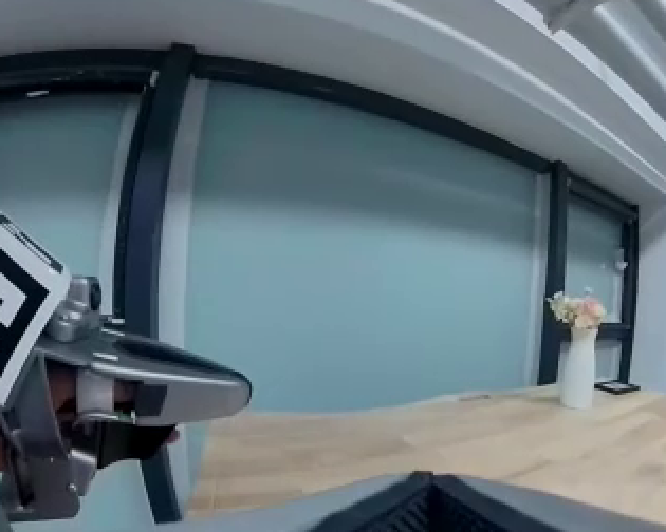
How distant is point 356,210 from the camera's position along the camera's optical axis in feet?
3.895

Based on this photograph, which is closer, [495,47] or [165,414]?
[165,414]

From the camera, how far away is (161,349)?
232 millimetres

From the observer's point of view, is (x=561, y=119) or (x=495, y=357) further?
(x=495, y=357)

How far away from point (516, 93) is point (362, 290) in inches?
36.39

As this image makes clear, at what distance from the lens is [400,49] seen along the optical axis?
0.912 meters

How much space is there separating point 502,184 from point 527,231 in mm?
268

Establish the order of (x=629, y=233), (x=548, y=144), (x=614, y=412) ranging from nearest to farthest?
(x=614, y=412), (x=548, y=144), (x=629, y=233)

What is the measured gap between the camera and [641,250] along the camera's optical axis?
1524mm

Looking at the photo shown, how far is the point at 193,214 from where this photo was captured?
1063 mm

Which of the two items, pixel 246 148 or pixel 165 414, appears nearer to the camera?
pixel 165 414

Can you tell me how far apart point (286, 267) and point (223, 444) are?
64.0 centimetres

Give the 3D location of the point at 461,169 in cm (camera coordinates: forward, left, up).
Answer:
(131.0, -53.8, 43.5)

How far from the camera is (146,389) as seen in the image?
169 millimetres

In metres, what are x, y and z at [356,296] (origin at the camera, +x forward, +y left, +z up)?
(1.165, -0.082, -0.109)

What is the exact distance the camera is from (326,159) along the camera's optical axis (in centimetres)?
117.2

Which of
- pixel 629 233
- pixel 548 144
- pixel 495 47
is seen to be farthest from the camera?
pixel 629 233

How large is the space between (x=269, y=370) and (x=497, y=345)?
99.9cm

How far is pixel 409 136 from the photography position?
1256 millimetres

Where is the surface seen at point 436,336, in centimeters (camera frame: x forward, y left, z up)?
(123.1, -41.5, -28.6)

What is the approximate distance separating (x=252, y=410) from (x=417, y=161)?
3.672 feet

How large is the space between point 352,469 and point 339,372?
658 millimetres

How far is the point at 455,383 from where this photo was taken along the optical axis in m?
1.239
